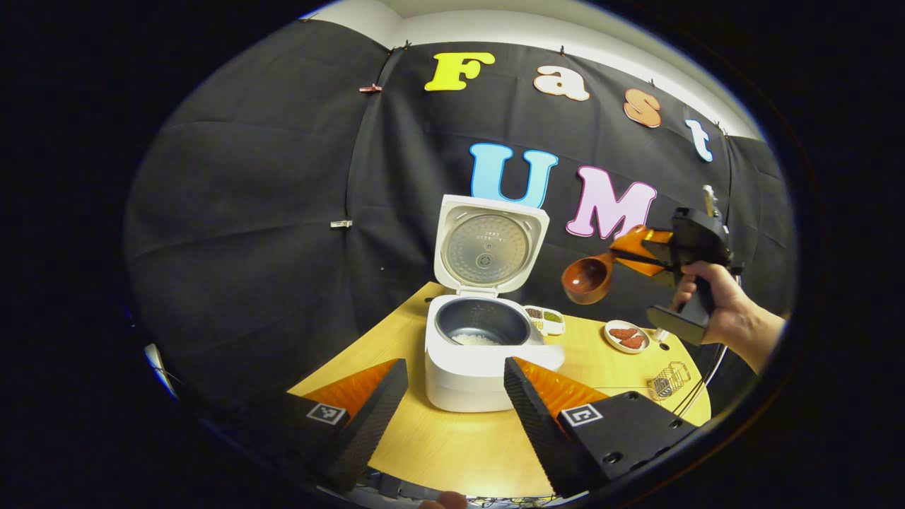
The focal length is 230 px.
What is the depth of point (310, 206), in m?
0.703
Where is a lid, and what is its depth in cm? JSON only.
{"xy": [491, 230], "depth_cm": 48.1}
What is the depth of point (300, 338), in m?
0.756
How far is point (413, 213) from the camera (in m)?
0.893
